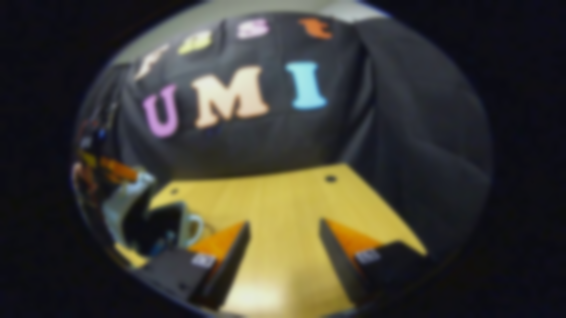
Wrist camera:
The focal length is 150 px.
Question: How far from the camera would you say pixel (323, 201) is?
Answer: ~498 millimeters

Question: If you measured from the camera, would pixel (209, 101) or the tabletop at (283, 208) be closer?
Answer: The tabletop at (283, 208)

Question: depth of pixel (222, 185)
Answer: ~703 millimeters

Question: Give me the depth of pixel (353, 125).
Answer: ~700 millimeters

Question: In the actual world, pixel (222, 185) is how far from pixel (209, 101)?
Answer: ~504 millimeters

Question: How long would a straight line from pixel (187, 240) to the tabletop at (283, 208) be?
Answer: ~367 millimeters

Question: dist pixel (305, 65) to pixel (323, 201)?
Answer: ~759 millimeters

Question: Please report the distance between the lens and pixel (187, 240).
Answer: ~306 millimeters

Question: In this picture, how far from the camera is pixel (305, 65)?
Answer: ~580 millimeters

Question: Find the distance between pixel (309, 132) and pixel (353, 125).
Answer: ~264 millimeters

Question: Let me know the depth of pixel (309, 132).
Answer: ~698 millimeters

